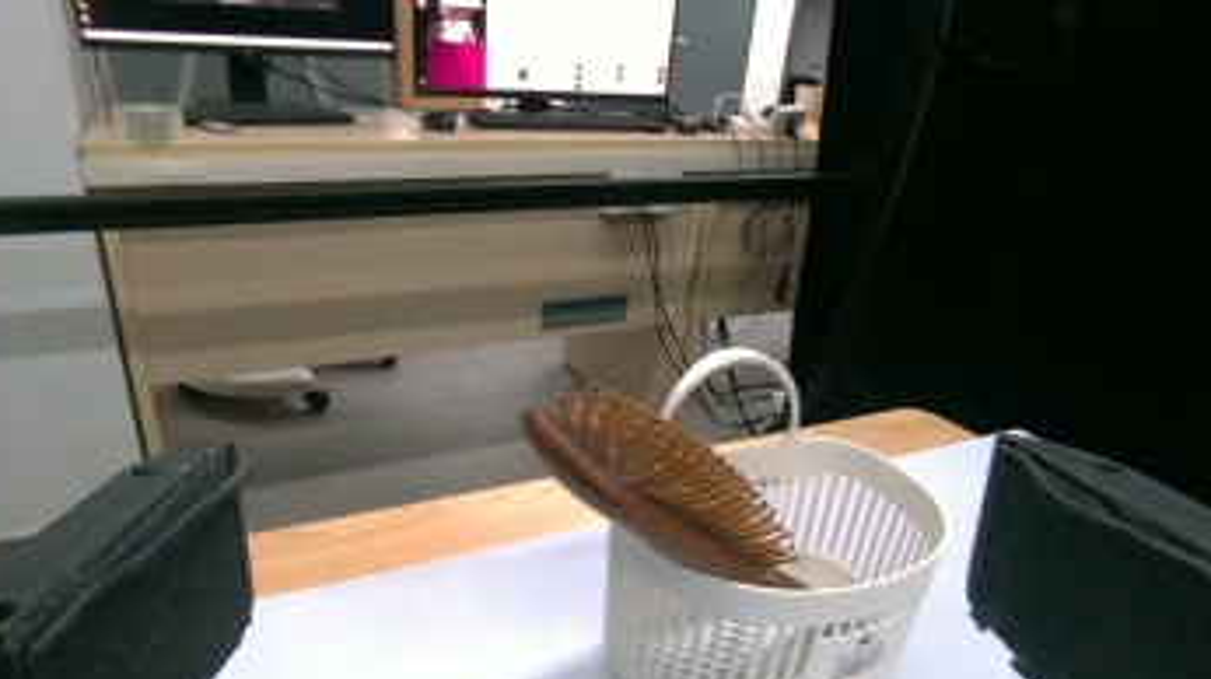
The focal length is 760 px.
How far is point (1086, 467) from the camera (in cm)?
8.0
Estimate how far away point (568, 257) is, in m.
1.574
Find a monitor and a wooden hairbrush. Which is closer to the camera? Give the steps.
Monitor: pixel (526, 50), depth ≈ 167.1 cm
Wooden hairbrush: pixel (628, 463), depth ≈ 27.6 cm
Depths: 27.6 < 167.1
Closer: wooden hairbrush
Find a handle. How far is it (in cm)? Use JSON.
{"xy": [733, 358], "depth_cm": 36.6}
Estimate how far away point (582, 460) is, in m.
0.271
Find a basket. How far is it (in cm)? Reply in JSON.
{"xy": [754, 666], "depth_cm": 31.6}
